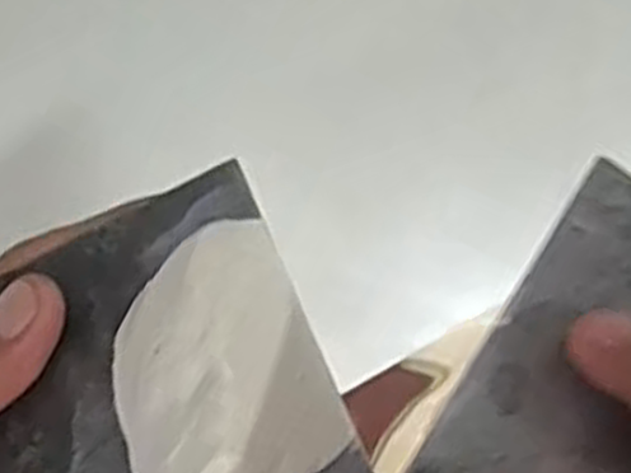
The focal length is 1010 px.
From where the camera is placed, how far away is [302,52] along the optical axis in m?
0.521

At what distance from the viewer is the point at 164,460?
0.685ft

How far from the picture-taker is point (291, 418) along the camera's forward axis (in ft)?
0.712

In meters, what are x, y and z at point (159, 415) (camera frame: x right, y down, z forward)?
(-0.033, 0.038, 0.212)

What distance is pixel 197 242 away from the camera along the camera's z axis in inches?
9.06

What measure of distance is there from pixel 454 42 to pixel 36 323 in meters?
0.353

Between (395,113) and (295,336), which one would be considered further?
(395,113)

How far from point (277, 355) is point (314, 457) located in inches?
0.93

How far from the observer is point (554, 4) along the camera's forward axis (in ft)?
1.752

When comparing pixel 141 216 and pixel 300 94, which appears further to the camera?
pixel 300 94

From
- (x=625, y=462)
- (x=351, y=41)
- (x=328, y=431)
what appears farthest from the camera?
(x=351, y=41)

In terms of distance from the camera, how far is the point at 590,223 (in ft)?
0.696

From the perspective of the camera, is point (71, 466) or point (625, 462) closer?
point (625, 462)

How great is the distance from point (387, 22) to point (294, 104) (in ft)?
0.212

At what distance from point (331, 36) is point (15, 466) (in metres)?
0.342

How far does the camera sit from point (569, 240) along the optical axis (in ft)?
0.690

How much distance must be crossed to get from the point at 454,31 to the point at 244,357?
1.152 ft

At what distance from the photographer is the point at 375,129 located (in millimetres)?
539

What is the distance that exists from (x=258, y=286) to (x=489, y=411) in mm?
64

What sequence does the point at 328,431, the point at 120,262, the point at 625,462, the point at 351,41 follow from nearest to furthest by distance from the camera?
the point at 625,462 → the point at 328,431 → the point at 120,262 → the point at 351,41

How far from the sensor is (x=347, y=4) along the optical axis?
0.519m

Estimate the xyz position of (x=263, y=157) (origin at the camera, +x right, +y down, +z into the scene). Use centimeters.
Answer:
(-2.7, -4.1, 52.8)

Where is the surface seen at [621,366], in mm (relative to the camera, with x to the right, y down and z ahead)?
(56, 24, 180)
